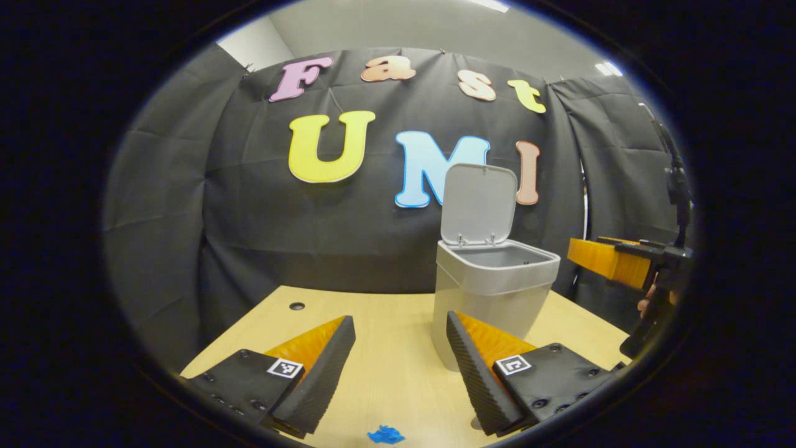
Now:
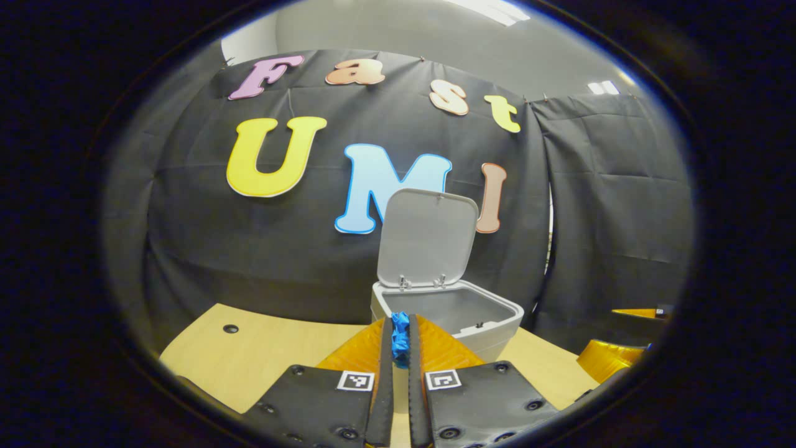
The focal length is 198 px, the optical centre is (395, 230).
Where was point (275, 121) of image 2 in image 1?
[326, 117]
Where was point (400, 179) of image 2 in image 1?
[447, 159]
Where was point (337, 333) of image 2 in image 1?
[398, 302]
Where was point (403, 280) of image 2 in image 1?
[461, 239]
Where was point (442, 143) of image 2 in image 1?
[478, 126]
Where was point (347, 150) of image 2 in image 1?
[398, 137]
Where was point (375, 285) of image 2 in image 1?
[440, 242]
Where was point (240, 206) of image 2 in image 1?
[304, 193]
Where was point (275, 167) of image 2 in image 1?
[336, 155]
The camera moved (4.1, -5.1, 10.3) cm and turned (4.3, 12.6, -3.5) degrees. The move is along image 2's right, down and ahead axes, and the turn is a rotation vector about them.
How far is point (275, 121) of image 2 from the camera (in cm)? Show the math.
Match in image 1: (326, 117)
Lens distortion: too large to triangulate
Depth by eye ≈ 57.0 cm
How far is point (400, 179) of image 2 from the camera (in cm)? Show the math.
Match in image 1: (447, 159)
Lens distortion: too large to triangulate
Depth by eye ≈ 69.3 cm
